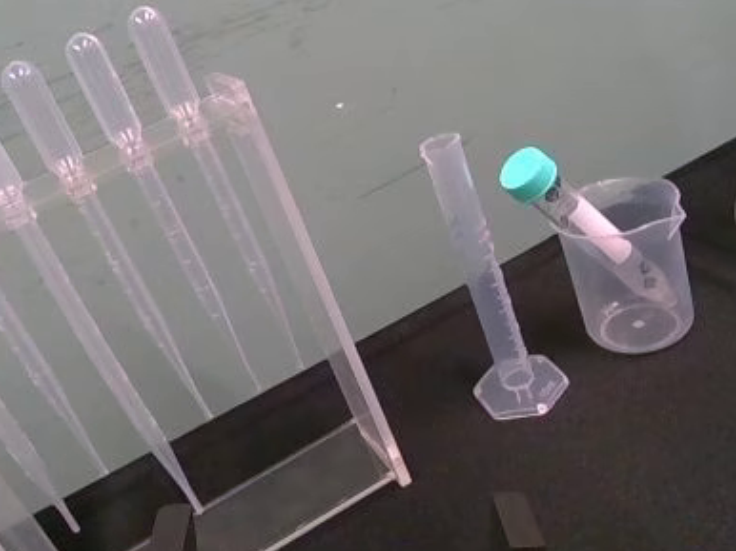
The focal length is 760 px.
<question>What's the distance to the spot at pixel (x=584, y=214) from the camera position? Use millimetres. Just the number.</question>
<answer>319</answer>
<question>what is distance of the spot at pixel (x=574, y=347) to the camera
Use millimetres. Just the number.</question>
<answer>353</answer>
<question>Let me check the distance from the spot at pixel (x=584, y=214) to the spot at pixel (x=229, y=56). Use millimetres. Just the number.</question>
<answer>356</answer>
